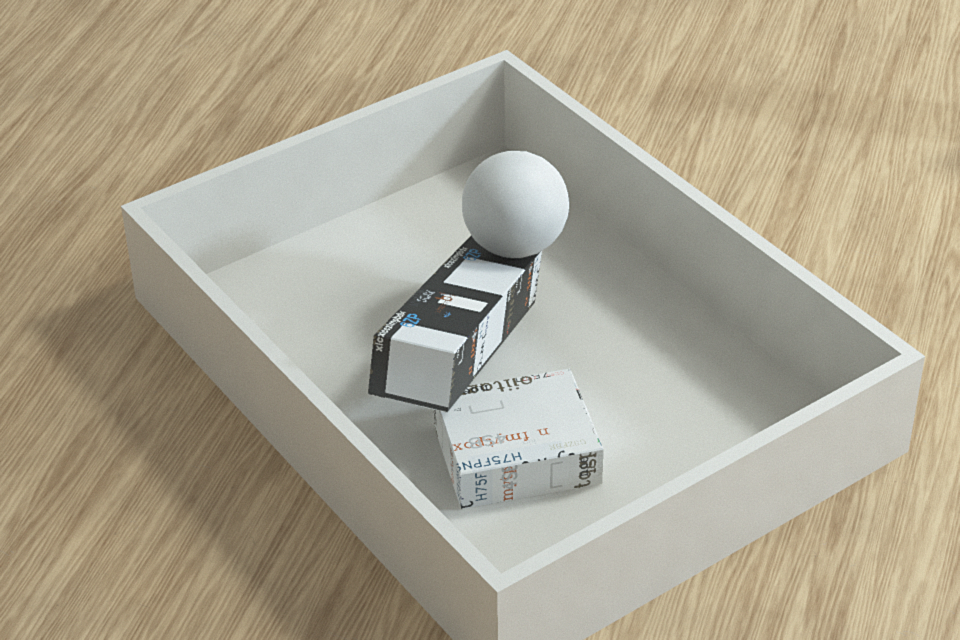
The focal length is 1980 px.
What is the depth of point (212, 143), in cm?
142.3
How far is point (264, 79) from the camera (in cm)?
148.6
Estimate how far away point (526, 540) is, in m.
1.118
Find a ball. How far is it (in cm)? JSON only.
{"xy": [515, 204], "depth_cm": 120.2}
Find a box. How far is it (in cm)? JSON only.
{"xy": [519, 439], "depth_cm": 113.9}
